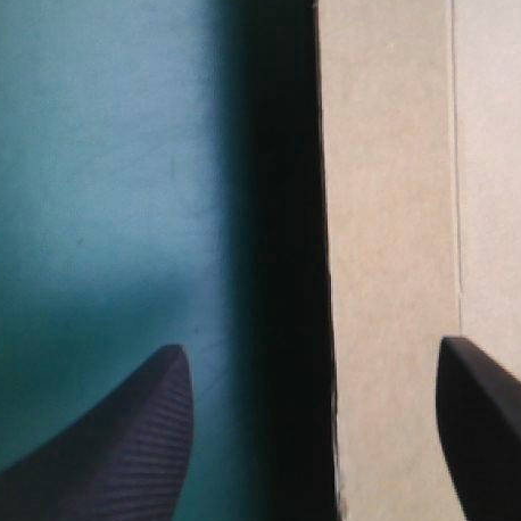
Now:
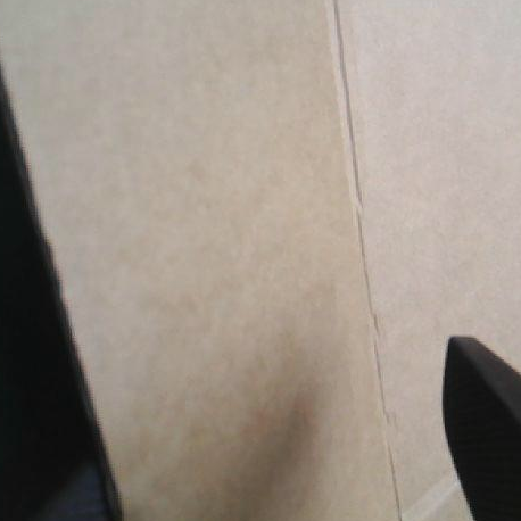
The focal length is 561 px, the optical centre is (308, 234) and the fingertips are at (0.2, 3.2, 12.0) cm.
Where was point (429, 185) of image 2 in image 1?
[511, 287]
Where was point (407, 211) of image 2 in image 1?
[494, 302]
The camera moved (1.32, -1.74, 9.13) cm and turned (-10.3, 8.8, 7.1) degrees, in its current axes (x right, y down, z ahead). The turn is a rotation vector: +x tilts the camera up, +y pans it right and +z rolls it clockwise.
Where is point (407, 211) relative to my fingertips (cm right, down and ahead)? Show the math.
In image 1: (494, 302)
Lens distortion: small
Without the rotation = (494, 302) rotated by (10.3, -8.8, -7.1) degrees = (403, 183)
Disparity in y = 183 - 211 = -28 px
Pixels from centre = 183 - 234 = -51 px
Depth = (focal length × move down - pixels from centre × move ahead) / disparity = (561 × (-1.74) - (-51) × 9.13) / (-28) = (-976.14 - (-465.63)) / (-28) = -510.51 / (-28) = 18.2 cm
Right of the camera = (x - centre x) × depth / focal length = (407 - 308) × 18.2 / 561 = 3.2 cm
Down from the camera = (y - centre y) × depth / focal length = (211 - 234) × 18.2 / 561 = -0.7 cm
Offset = (right, down, depth) - fingertips = (3.2, -0.7, 18.2) - (0.2, 3.2, 12.0) = (3.0, -3.9, 6.2) cm
Would the fingertips close on that exact spot? no
